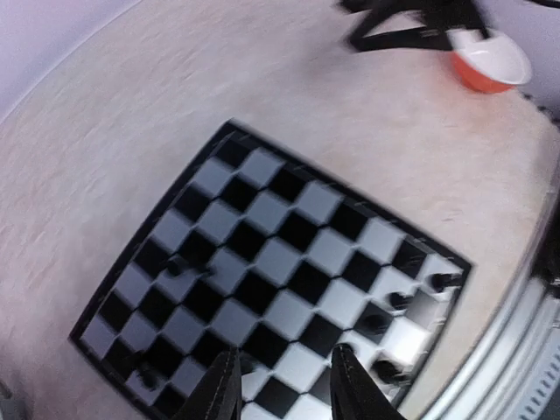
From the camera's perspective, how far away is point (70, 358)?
0.25 metres

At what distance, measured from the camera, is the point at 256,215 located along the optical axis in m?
0.28

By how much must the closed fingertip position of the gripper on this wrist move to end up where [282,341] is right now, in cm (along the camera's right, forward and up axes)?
(0.0, 14.1, -5.5)

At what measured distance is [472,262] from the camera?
0.866 ft

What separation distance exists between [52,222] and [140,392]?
22.3 centimetres

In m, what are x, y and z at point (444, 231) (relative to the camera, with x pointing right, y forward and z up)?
(0.160, 0.274, -0.021)

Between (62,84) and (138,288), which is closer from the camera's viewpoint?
(138,288)

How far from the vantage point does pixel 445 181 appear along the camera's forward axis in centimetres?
29.5

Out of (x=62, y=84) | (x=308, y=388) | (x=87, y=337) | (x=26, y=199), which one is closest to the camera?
(x=308, y=388)

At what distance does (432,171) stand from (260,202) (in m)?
0.18

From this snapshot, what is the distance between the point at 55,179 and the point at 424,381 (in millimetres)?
467

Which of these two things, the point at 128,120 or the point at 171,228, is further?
the point at 128,120

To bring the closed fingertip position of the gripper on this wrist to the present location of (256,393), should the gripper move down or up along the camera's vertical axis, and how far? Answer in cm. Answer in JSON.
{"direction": "down", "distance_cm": 9.8}

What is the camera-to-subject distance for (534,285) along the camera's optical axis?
0.25 metres

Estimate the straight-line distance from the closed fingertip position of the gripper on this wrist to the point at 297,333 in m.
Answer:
0.15

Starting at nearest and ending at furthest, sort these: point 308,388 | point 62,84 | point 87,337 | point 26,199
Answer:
point 308,388 < point 87,337 < point 26,199 < point 62,84

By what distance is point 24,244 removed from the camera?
0.29 meters

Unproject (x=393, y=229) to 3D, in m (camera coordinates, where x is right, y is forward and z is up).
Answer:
(0.103, 0.271, -0.018)

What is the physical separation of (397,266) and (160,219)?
0.727 ft

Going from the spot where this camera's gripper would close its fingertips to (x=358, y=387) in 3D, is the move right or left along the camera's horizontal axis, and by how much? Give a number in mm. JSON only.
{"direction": "right", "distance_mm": 18}

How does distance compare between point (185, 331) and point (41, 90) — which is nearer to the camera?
point (185, 331)

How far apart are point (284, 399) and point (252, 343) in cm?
5.5

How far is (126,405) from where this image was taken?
22.9cm

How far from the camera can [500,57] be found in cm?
30.5

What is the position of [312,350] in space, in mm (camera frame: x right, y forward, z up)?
(26, 232, -113)

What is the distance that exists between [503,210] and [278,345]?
0.899ft

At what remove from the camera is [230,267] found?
0.851 ft
